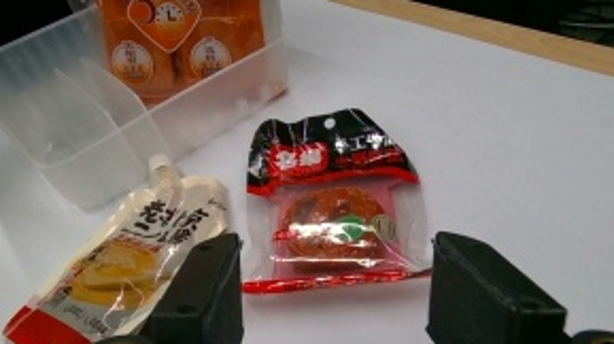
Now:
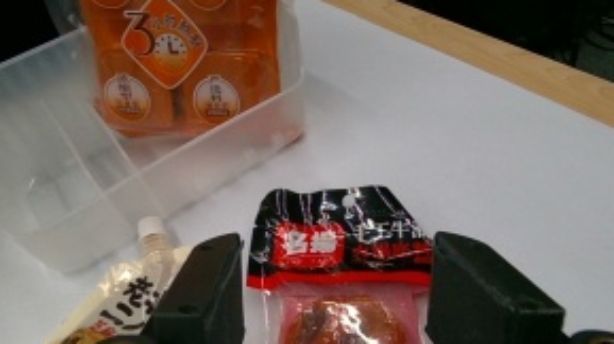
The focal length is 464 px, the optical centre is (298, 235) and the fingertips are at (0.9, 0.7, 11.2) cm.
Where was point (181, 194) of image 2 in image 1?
[184, 142]
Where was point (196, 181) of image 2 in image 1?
[196, 129]
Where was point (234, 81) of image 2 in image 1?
[226, 42]
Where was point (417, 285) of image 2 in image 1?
[391, 177]
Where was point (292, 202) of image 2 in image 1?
[281, 130]
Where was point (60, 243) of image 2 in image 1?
[82, 180]
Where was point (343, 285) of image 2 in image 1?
[328, 183]
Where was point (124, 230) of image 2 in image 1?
[136, 171]
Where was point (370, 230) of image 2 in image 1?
[350, 145]
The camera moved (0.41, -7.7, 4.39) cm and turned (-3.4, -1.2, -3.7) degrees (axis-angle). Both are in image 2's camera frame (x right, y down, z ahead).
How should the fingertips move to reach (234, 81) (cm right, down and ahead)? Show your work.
Match in image 1: (226, 42)
Lens distortion: small
Without the rotation = (226, 42) rotated by (3.4, 1.2, 3.7) degrees = (248, 5)
Parallax in y = 5 - 81 = -76 px
Pixels from centre = 5 - 235 = -230 px
Depth = (focal length · move down - pixels from centre · move ahead) / parallax = (464 · (-7.7) - (-230) · 4.39) / (-76) = (-3572.8 - (-1009.7)) / (-76) = -2563.1 / (-76) = 33.7 cm
Right of the camera = (x - centre x) · depth / focal length = (234 - 298) · 33.7 / 464 = -4.6 cm
Down from the camera = (y - centre y) · depth / focal length = (81 - 235) · 33.7 / 464 = -11.2 cm
From the fingertips = (right, down, depth) - fingertips = (-4.6, -11.2, 33.7) - (0.9, 0.7, 11.2) = (-5.5, -11.9, 22.5) cm
Is that point where the fingertips would close? no
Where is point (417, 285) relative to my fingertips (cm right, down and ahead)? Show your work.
Match in image 1: (391, 177)
Lens distortion: small
Without the rotation = (391, 177) rotated by (3.4, 1.2, 3.7) degrees = (407, 155)
Parallax in y = 155 - 285 = -130 px
Pixels from centre = 155 - 235 = -80 px
Depth = (focal length · move down - pixels from centre · move ahead) / parallax = (464 · (-7.7) - (-80) · 4.39) / (-130) = (-3572.8 - (-351.2)) / (-130) = -3221.6 / (-130) = 24.8 cm
Right of the camera = (x - centre x) · depth / focal length = (417 - 298) · 24.8 / 464 = 6.4 cm
Down from the camera = (y - centre y) · depth / focal length = (285 - 235) · 24.8 / 464 = 2.7 cm
From the fingertips = (right, down, depth) - fingertips = (6.4, 2.7, 24.8) - (0.9, 0.7, 11.2) = (5.5, 2.0, 13.6) cm
Is that point where the fingertips would close? no
